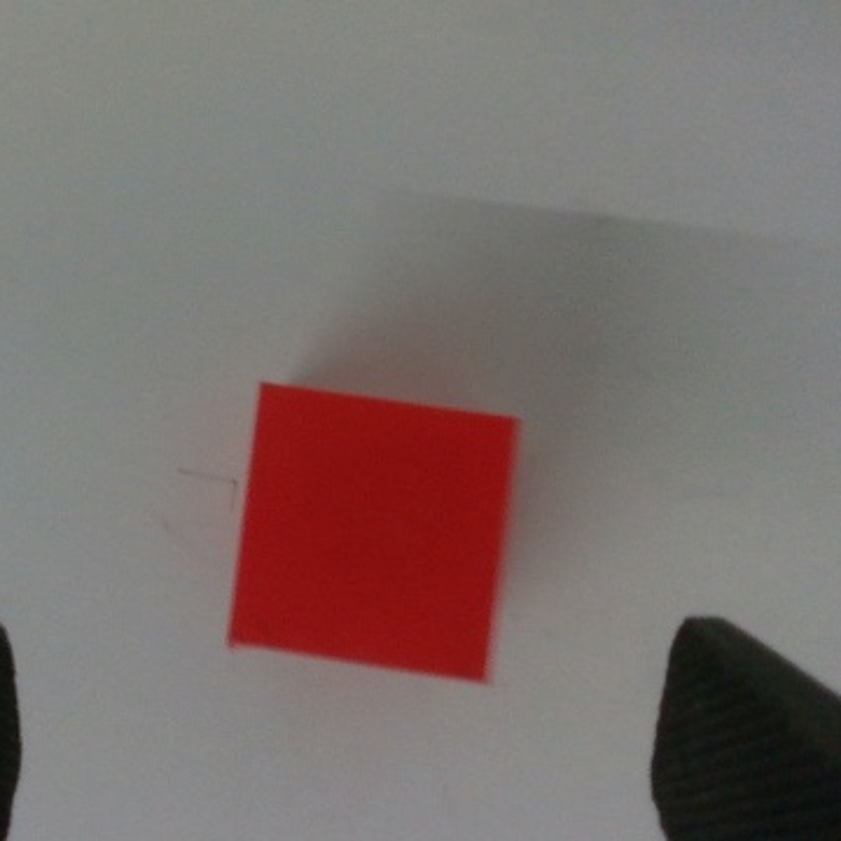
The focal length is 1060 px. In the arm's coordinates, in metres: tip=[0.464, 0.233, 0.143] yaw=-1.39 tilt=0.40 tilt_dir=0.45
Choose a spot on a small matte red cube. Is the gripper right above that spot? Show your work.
Small matte red cube: at (377, 498)
Where the gripper would land: (360, 598)
Error right in the picture ≈ 0.003 m
Error up in the picture ≈ 0.019 m
Picture right, in the arm's axes = (cos(yaw), sin(yaw)) = (cos(-1.39), sin(-1.39)) = (0.180, -0.984)
Picture up, in the arm's axes = (-sin(yaw), cos(yaw)) = (0.984, 0.180)
Move = error right · picture right + error up · picture up = 0.003 · (0.180, -0.984) + 0.019 · (0.984, 0.180) = (0.019, 0.000) m
Target = tip + move = (0.464, 0.233) + (0.019, 0.000) = (0.483, 0.233) m
Length of the move = √(0.019² + 0.000²) = 0.019 m
Lined up (within 0.02 m)? 0.019 < 0.02, so yes
